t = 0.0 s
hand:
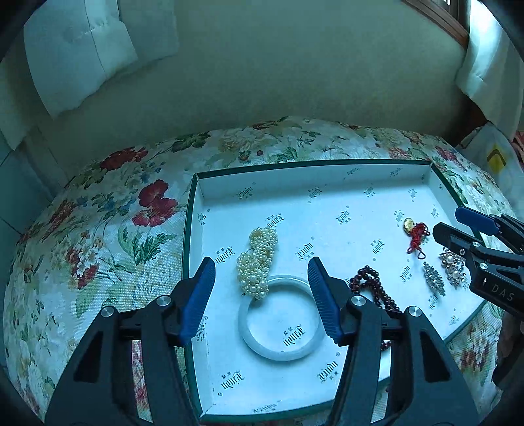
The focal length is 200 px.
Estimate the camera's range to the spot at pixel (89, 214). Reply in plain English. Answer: In this image, the depth of the spot at pixel (89, 214) is roughly 0.227 meters.
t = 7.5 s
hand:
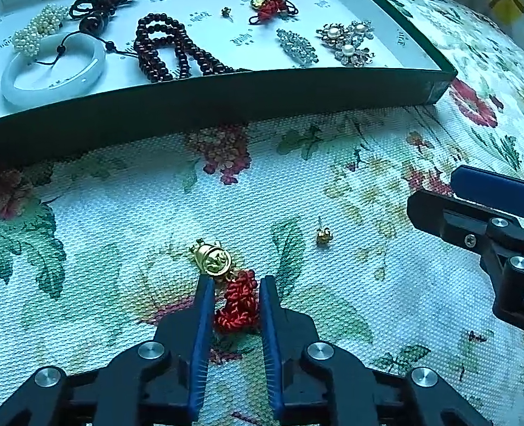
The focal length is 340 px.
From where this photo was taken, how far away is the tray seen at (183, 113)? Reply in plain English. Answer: Looking through the camera, the tray seen at (183, 113) is about 0.153 meters away.
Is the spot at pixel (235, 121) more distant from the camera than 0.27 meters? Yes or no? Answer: No
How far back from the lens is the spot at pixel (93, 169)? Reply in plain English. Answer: The distance between the lens and the spot at pixel (93, 169) is 0.145 meters.
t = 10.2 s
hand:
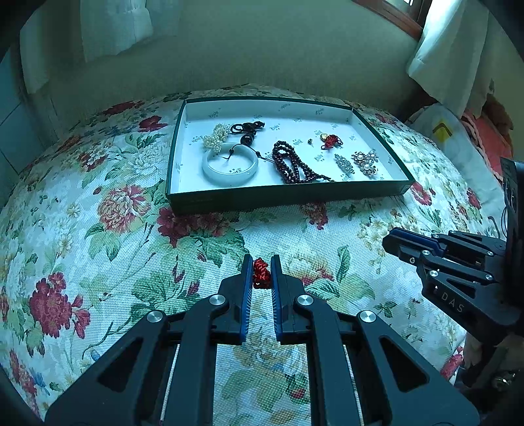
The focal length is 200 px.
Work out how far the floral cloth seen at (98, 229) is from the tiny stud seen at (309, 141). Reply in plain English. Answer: Between the floral cloth seen at (98, 229) and the tiny stud seen at (309, 141), the distance is 0.317 meters.
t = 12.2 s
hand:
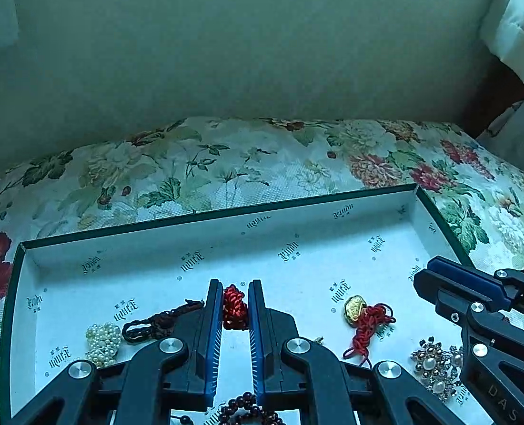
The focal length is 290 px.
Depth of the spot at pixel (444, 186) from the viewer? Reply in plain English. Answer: The range from the camera to the spot at pixel (444, 186) is 0.330 meters.
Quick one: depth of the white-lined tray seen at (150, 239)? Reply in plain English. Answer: The camera is separated from the white-lined tray seen at (150, 239) by 0.191 meters.
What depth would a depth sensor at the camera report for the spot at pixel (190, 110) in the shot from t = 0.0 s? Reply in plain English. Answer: Measured from the camera, the spot at pixel (190, 110) in the shot from t = 0.0 s is 0.356 meters away.
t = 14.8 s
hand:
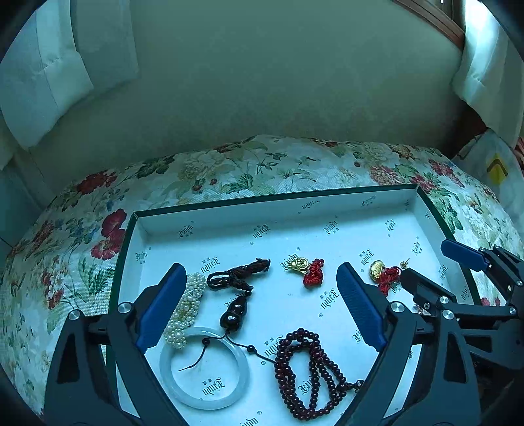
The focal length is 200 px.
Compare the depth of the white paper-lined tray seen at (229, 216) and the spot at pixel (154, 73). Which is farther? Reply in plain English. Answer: Between the white paper-lined tray seen at (229, 216) and the spot at pixel (154, 73), the one lying at greater depth is the spot at pixel (154, 73).
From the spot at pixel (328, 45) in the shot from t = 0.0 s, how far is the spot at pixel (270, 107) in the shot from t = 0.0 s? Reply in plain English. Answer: Straight-line distance, the spot at pixel (328, 45) in the shot from t = 0.0 s to the spot at pixel (270, 107) in the shot from t = 0.0 s: 0.191 meters.
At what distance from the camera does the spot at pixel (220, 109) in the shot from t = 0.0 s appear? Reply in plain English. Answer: The range from the camera to the spot at pixel (220, 109) in the shot from t = 0.0 s is 0.371 meters.
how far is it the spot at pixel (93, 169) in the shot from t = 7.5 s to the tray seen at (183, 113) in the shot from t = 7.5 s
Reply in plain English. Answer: The segment joining the spot at pixel (93, 169) in the shot from t = 7.5 s and the tray seen at (183, 113) in the shot from t = 7.5 s has a length of 0.051 meters.
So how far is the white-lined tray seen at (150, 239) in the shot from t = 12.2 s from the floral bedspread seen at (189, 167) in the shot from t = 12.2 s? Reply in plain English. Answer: The white-lined tray seen at (150, 239) in the shot from t = 12.2 s and the floral bedspread seen at (189, 167) in the shot from t = 12.2 s are 0.106 meters apart.
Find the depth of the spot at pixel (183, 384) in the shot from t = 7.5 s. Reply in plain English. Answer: The distance between the camera and the spot at pixel (183, 384) in the shot from t = 7.5 s comes out to 0.070 meters.
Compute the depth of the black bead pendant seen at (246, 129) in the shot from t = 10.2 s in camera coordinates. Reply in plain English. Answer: The depth of the black bead pendant seen at (246, 129) in the shot from t = 10.2 s is 0.288 meters.
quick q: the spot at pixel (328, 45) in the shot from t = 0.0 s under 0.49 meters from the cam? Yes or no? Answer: Yes
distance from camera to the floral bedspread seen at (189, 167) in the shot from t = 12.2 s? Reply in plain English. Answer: The floral bedspread seen at (189, 167) in the shot from t = 12.2 s lies at roughly 0.277 meters from the camera.
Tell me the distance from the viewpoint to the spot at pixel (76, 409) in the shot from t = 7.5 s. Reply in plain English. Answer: From the look of it, the spot at pixel (76, 409) in the shot from t = 7.5 s is 0.060 meters from the camera.
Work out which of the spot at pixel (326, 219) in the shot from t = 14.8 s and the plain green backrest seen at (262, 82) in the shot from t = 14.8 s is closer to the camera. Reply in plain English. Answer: Looking at the spot at pixel (326, 219) in the shot from t = 14.8 s and the plain green backrest seen at (262, 82) in the shot from t = 14.8 s, the camera sits closer to the spot at pixel (326, 219) in the shot from t = 14.8 s.
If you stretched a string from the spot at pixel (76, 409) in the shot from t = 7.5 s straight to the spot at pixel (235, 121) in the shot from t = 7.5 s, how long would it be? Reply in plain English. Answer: The distance of the spot at pixel (76, 409) in the shot from t = 7.5 s from the spot at pixel (235, 121) in the shot from t = 7.5 s is about 0.152 meters.
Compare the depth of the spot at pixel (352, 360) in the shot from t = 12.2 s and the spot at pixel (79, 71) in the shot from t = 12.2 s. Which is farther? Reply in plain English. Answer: Of the spot at pixel (352, 360) in the shot from t = 12.2 s and the spot at pixel (79, 71) in the shot from t = 12.2 s, the one sitting further away is the spot at pixel (79, 71) in the shot from t = 12.2 s.
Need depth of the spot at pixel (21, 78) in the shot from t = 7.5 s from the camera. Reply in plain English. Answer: The camera sees the spot at pixel (21, 78) in the shot from t = 7.5 s at a depth of 0.161 meters.
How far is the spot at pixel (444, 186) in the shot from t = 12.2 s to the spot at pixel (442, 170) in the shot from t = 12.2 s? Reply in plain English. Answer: distance from the spot at pixel (444, 186) in the shot from t = 12.2 s to the spot at pixel (442, 170) in the shot from t = 12.2 s is roughly 0.046 meters
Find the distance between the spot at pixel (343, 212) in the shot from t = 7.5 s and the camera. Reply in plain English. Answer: The range from the camera to the spot at pixel (343, 212) in the shot from t = 7.5 s is 0.162 meters.
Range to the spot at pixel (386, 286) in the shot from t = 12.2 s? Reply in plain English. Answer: Relative to the camera, the spot at pixel (386, 286) in the shot from t = 12.2 s sits at a depth of 0.208 meters.
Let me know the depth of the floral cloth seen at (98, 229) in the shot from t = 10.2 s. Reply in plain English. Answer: From the lens, the floral cloth seen at (98, 229) in the shot from t = 10.2 s is about 0.171 meters away.
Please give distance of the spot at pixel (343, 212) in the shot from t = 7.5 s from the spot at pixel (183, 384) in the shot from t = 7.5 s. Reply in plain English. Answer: The Euclidean distance from the spot at pixel (343, 212) in the shot from t = 7.5 s to the spot at pixel (183, 384) in the shot from t = 7.5 s measures 0.116 meters.
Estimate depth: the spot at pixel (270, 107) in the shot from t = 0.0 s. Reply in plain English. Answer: The camera is separated from the spot at pixel (270, 107) in the shot from t = 0.0 s by 0.389 meters.
